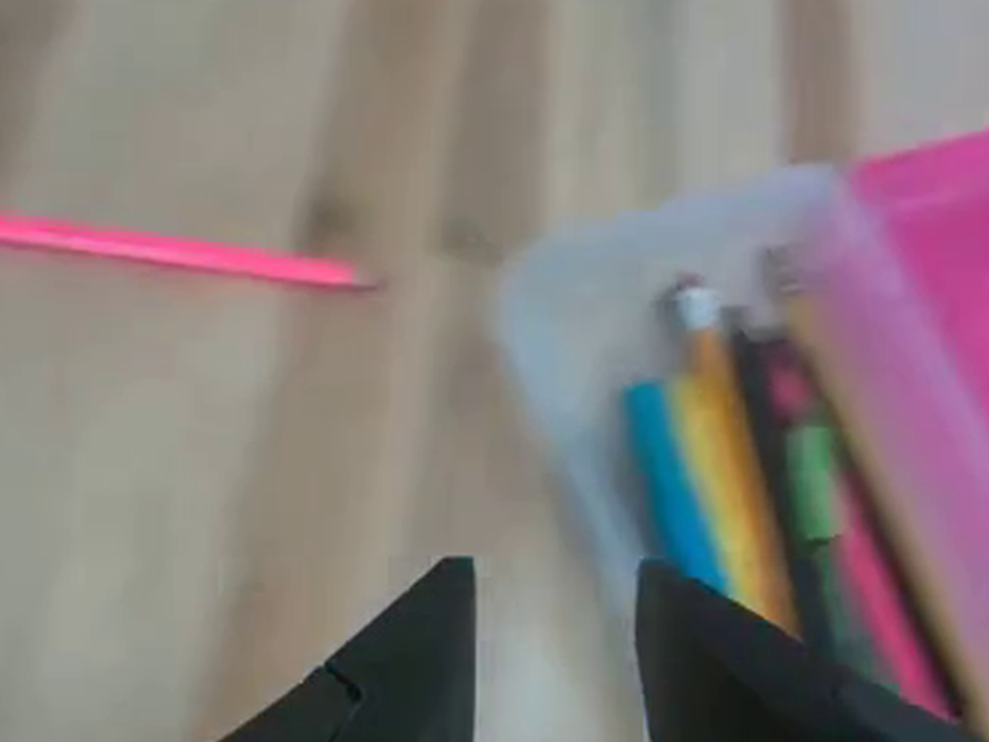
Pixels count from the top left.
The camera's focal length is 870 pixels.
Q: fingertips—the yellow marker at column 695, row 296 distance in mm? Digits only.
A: 202
